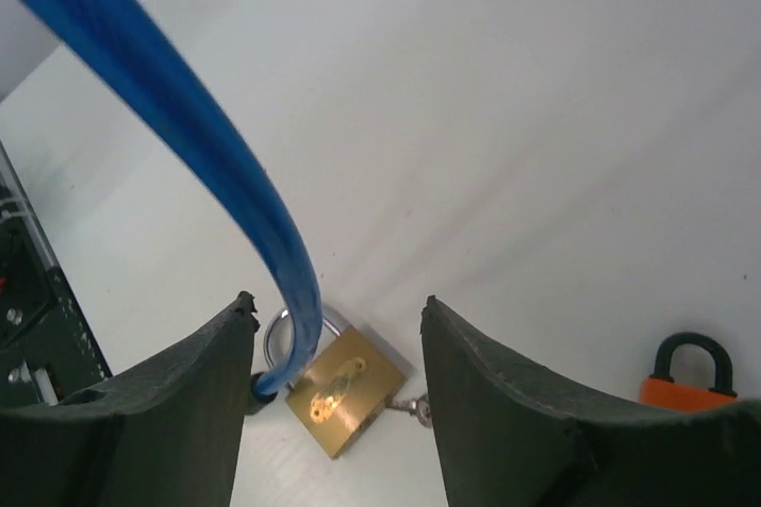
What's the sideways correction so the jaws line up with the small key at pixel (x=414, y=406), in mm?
44 millimetres to the right
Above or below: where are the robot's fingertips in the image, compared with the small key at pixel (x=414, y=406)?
above
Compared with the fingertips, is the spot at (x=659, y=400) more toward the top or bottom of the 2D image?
bottom
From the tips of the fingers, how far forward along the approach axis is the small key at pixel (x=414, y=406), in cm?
2.3 centimetres
